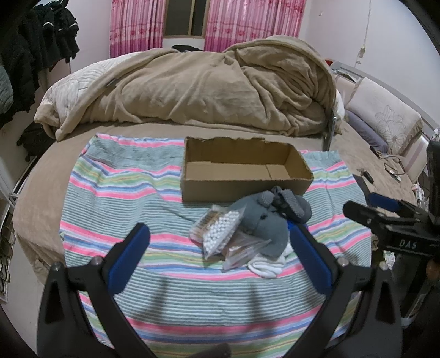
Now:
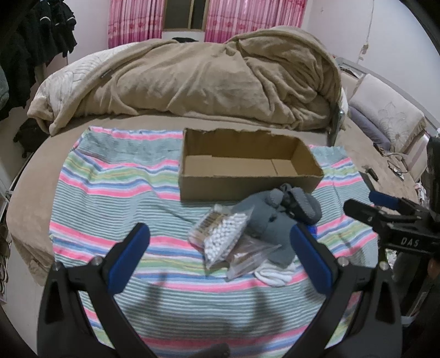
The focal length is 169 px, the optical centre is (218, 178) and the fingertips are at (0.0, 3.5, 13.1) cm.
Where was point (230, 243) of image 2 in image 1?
[225, 237]
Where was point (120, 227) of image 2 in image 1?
[127, 226]
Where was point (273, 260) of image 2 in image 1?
[264, 253]
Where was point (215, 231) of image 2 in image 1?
[212, 227]
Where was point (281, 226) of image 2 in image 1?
[272, 223]
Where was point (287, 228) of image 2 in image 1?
[277, 226]
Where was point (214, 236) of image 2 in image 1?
[211, 231]
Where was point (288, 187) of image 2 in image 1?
[279, 189]
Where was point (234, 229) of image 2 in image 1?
[228, 225]
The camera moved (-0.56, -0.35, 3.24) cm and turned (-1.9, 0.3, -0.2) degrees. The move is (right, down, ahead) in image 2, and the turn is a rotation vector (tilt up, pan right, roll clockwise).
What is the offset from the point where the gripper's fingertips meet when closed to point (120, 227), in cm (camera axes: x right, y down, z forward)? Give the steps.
Match in image 1: (127, 226)
Lens distortion: too large to triangulate
Estimated depth ~ 23.6 cm
Right of the camera ~ -16.2 cm
Down from the camera ~ 8.2 cm
Offset = (right, down, depth) - fingertips = (-16.2, 8.2, 23.6) - (0.0, 3.5, 13.1) = (-16.2, 4.7, 10.5) cm
Between the fingers? no
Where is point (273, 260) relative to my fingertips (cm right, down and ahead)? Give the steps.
Match in image 1: (264, 253)
Lens distortion: too large to triangulate
Estimated depth ~ 18.5 cm
Right of the camera ~ 6.9 cm
Down from the camera ~ 10.3 cm
Offset = (right, down, depth) - fingertips = (6.9, 10.3, 18.5) - (0.0, 3.5, 13.1) = (6.9, 6.8, 5.4) cm
Between the fingers? no
